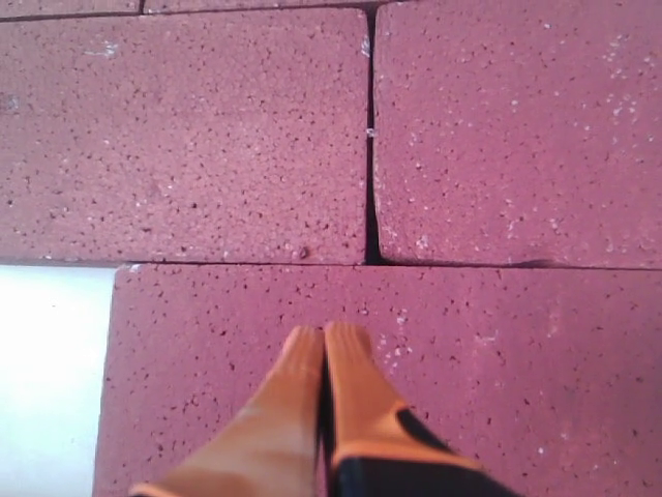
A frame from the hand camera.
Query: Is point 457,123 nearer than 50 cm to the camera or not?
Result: Yes
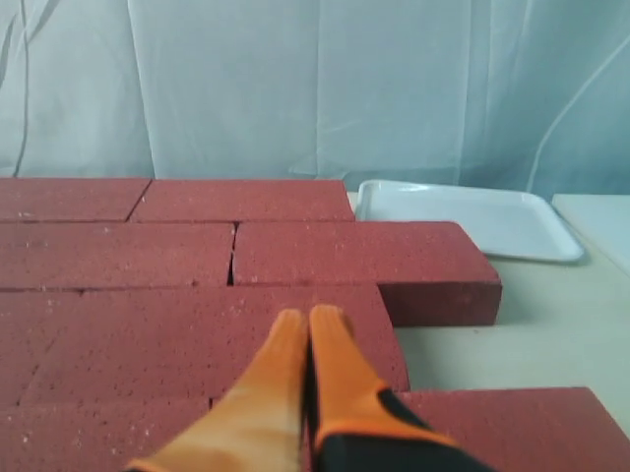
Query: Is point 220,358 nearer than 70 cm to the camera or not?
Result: Yes
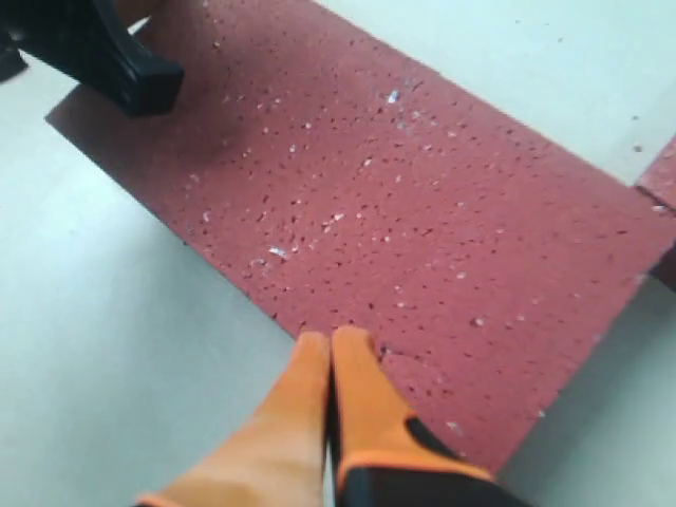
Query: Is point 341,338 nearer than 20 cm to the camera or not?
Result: Yes
